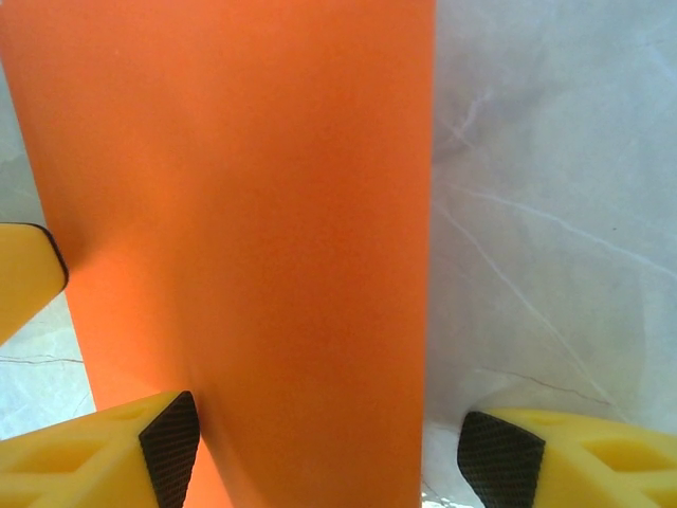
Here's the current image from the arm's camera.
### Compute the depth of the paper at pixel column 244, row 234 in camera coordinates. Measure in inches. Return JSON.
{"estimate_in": 3.0}

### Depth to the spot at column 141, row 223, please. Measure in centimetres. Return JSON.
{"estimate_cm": 8.0}

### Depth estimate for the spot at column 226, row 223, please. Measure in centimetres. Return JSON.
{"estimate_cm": 7.5}

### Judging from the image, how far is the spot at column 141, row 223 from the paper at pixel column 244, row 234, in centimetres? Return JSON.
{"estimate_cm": 2.2}

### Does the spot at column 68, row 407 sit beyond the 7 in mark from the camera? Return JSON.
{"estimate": false}

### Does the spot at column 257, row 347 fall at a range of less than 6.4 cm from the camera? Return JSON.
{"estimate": false}

